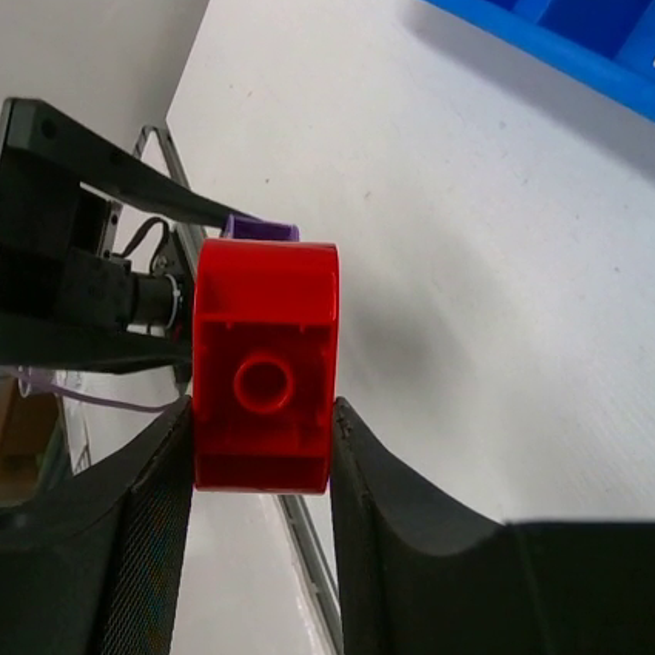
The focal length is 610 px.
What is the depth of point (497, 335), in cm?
34.5
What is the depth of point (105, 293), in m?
0.322
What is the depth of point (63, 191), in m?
0.276
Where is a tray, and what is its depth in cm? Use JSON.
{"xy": [521, 28], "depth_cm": 24.1}
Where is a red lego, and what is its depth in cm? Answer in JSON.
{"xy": [267, 352], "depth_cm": 13.4}
